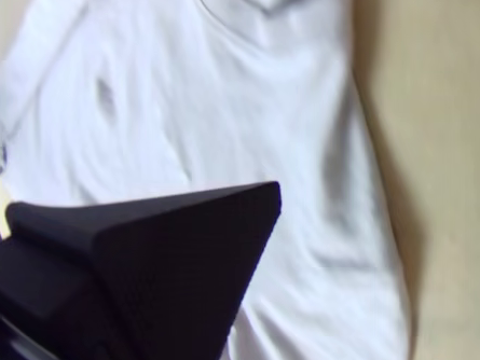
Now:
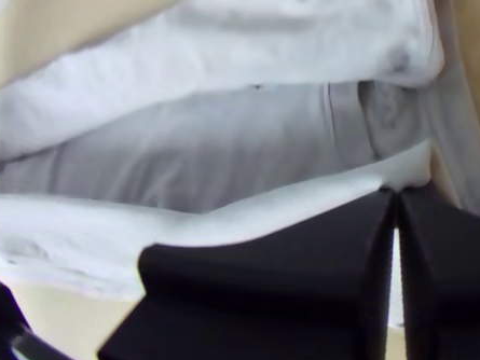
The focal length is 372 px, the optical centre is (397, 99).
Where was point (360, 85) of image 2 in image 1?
out of view
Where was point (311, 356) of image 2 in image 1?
on the gripper
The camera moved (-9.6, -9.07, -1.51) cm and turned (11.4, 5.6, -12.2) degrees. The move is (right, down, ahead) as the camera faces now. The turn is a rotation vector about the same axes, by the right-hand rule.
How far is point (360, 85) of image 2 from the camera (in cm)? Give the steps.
Match in image 1: out of view, so can't triangulate
Estimated depth: about 20.7 cm
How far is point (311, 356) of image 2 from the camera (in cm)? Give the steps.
Match in image 1: it moves with the camera, so can't triangulate
Estimated depth: about 3.2 cm
